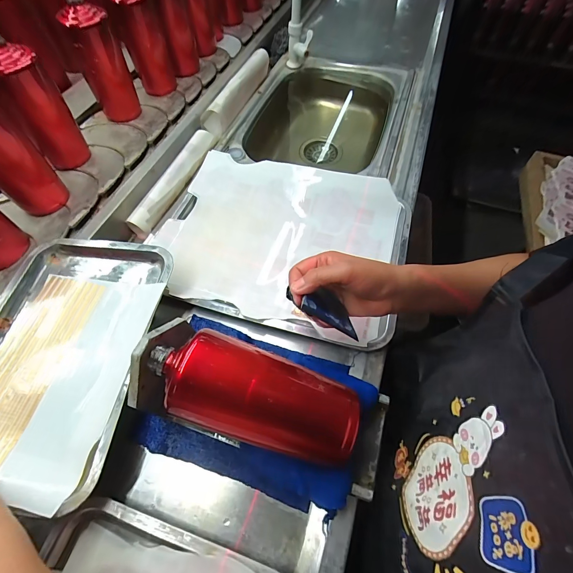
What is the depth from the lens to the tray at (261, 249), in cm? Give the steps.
Edges: (167, 220), (396, 257)
Real span across the line of sight ≈ 36.8 cm
Apparent span = √((396 - 167)² + (257 - 220)²) = 232 px
Focal length ≈ 300 px
Depth = focal length × real span / apparent span = 300 × 36.8 / 232 = 47.6 cm
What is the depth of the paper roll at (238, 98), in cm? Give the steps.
Edges: (267, 51), (207, 131)
Real span across the line of sight ≈ 22.3 cm
Apparent span = √((267 - 207)² + (131 - 51)²) = 100 px
Depth = focal length × real span / apparent span = 300 × 22.3 / 100 = 66.9 cm
